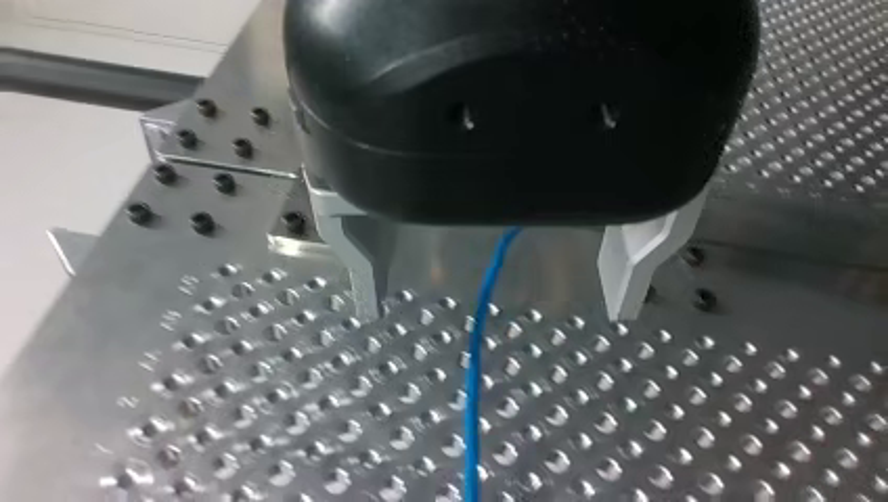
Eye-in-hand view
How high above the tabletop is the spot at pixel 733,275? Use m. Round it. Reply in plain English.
The spot at pixel 733,275 is 0.00 metres above the tabletop.
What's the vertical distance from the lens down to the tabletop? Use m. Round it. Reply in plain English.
The lens's height over the tabletop is 0.22 metres.
